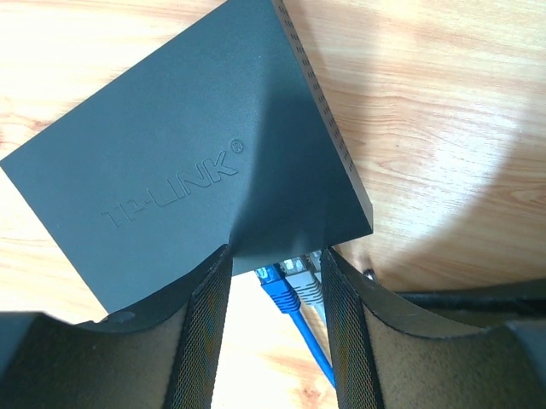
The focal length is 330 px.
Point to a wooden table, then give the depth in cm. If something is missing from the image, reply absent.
(444, 128), 13.2cm

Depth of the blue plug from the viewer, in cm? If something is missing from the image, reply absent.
16.4cm

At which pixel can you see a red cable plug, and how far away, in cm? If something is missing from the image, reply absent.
absent

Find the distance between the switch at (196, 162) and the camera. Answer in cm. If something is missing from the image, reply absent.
13.7cm

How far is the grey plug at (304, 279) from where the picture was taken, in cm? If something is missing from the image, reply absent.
15.9cm

